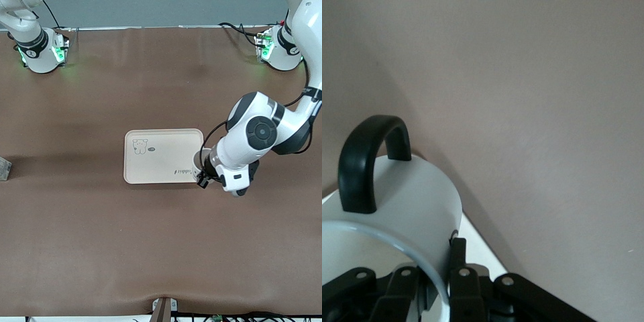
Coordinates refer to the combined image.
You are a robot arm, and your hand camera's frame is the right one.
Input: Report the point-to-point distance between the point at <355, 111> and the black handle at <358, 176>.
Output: around 19.5 cm
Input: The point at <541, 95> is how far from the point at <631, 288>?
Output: around 34.8 cm
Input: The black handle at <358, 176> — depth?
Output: around 10.4 cm
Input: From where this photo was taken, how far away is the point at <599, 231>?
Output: around 37.4 cm
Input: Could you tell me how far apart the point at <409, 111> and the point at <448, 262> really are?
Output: around 19.2 cm
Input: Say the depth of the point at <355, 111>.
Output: around 27.0 cm
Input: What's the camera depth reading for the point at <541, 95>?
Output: around 29.3 cm
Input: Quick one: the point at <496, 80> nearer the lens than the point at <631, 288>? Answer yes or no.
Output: yes
